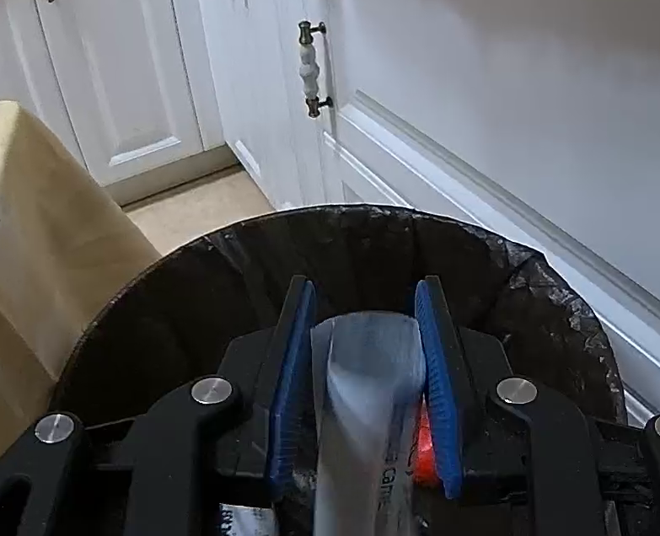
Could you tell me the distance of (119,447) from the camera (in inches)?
2.91

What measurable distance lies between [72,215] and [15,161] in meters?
0.10

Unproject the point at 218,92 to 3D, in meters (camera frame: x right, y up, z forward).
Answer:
(-0.262, 0.397, 1.133)

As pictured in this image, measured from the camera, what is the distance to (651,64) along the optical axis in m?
0.22

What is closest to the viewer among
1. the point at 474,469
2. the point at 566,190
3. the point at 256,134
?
the point at 474,469

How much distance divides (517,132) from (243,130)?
0.81m

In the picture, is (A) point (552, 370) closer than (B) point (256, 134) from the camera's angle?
Yes

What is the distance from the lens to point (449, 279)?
311 mm

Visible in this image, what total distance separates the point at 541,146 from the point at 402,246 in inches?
4.68

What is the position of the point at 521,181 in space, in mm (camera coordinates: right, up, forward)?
(140, 60, 359)

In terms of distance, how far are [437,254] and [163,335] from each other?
17.2 centimetres

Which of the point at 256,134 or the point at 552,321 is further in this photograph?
the point at 256,134

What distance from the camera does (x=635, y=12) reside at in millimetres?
210

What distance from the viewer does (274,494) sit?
72mm

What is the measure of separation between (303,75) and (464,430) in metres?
0.54

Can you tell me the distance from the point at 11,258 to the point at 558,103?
1.076 ft

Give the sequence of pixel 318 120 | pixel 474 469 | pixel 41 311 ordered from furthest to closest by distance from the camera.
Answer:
pixel 318 120
pixel 41 311
pixel 474 469

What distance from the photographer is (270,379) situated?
90mm

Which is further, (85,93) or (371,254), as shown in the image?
(85,93)

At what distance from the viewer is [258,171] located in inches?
41.81

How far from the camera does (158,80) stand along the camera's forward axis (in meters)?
1.08

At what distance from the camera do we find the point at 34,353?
0.729 feet

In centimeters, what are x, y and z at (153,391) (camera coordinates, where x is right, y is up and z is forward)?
(-10.5, -7.7, 29.4)
